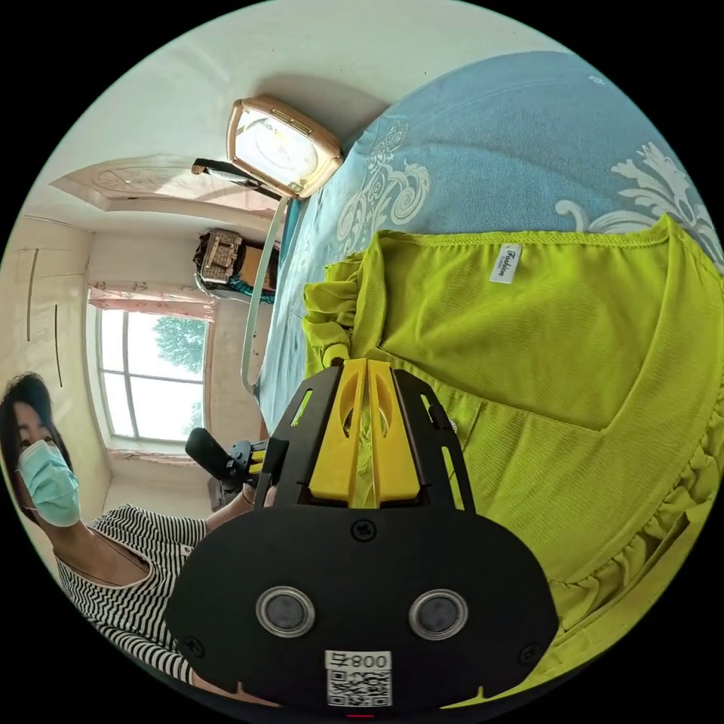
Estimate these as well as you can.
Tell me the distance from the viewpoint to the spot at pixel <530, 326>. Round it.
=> ~0.13 metres
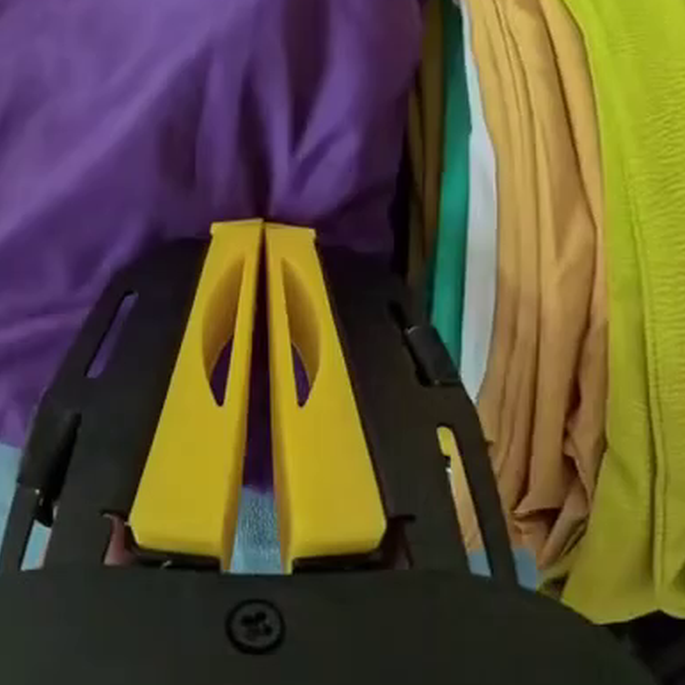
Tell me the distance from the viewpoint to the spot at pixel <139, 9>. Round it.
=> ~0.14 metres
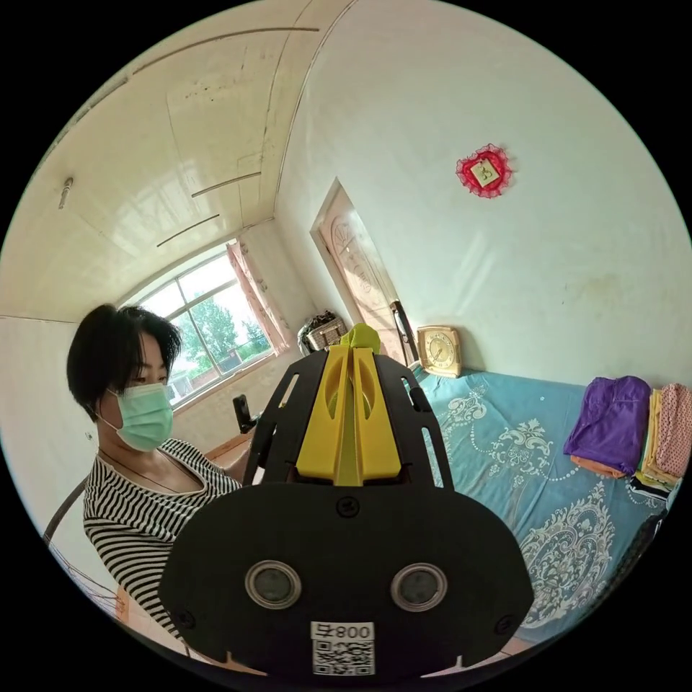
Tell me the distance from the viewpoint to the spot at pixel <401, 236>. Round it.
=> ~1.52 metres
